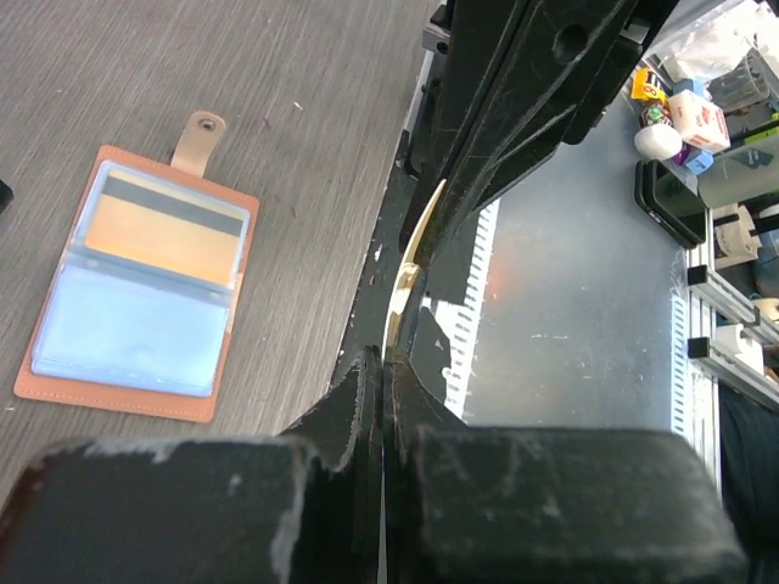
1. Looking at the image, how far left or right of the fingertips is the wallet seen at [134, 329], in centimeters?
It's 14.8 cm left.
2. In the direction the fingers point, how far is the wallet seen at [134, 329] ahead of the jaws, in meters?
I'd say 0.084 m.
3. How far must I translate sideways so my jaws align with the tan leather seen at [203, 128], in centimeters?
My estimate is 11.6 cm left.
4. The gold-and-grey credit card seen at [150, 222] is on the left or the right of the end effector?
The answer is left.
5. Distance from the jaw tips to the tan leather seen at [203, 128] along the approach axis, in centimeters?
Roughly 19.9 cm ahead of the tips.
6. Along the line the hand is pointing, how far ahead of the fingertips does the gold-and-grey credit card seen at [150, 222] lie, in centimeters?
Something like 14.6 cm.
